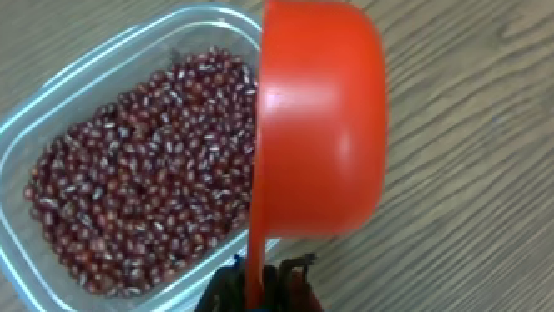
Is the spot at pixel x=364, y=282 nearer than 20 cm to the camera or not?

No.

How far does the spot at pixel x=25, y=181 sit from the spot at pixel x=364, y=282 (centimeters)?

18.9 cm.

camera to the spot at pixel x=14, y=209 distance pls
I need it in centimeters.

25.3 cm.

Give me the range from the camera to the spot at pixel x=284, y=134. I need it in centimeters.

9.9 cm.

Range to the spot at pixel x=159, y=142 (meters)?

0.278 m.

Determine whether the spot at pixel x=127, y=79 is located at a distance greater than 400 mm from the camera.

No.

